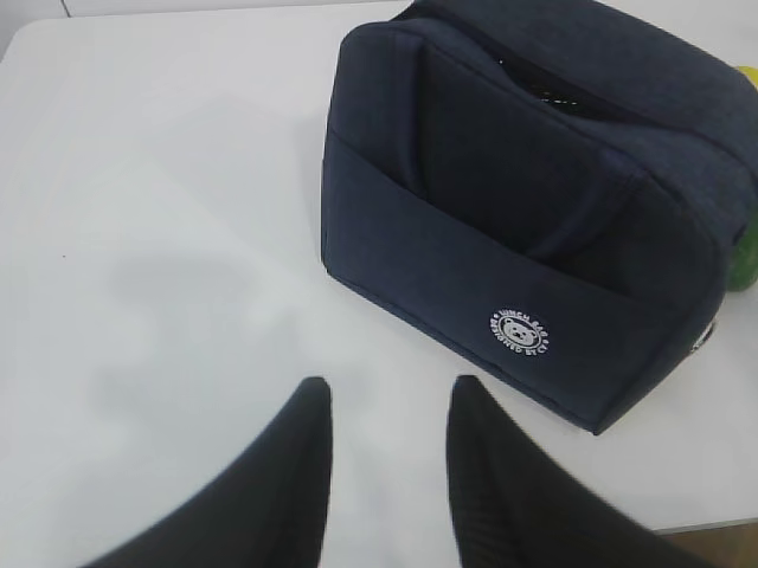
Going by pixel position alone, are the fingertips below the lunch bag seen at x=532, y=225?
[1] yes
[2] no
1
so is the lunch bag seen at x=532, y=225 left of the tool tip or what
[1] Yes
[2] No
2
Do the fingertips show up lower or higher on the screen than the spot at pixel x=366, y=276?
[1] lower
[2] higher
1
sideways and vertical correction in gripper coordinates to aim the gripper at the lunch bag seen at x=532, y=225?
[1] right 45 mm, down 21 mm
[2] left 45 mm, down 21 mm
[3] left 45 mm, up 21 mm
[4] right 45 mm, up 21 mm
4
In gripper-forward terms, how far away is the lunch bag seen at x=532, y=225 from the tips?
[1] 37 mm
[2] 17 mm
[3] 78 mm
3
